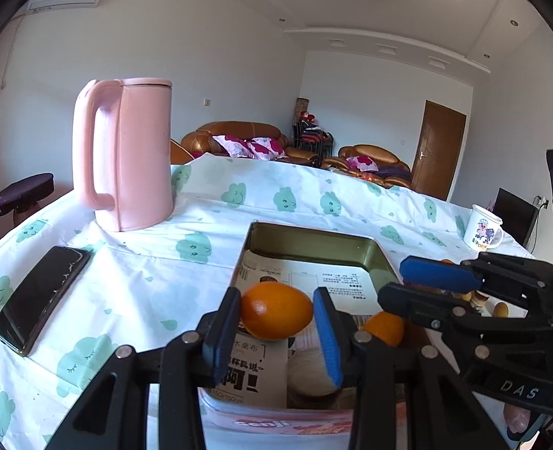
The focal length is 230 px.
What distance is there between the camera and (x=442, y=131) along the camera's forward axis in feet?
10.525

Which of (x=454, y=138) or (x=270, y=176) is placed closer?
(x=270, y=176)

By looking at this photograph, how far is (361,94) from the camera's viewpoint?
3748 mm

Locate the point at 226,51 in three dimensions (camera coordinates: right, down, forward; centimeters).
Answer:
(-67.8, -237.8, 242.2)

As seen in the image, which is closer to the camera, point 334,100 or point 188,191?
point 188,191

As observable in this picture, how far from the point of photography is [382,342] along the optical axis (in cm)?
7.0

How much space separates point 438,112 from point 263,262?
473.7 cm

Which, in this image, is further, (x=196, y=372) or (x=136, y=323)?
(x=136, y=323)

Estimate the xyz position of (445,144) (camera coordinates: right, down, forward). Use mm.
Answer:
(3172, -1567, 3265)

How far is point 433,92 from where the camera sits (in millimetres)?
3021

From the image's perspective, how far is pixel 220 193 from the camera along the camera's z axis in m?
0.414

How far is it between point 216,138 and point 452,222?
2.487 metres

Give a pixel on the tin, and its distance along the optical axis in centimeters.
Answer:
(377, 259), 24.0 centimeters

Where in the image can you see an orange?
(276,310)

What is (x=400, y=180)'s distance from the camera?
3193 millimetres

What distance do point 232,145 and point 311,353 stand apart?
2509mm

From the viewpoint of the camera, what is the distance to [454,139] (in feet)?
10.278

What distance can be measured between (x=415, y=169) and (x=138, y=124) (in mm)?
4587

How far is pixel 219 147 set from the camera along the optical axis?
241.7 cm
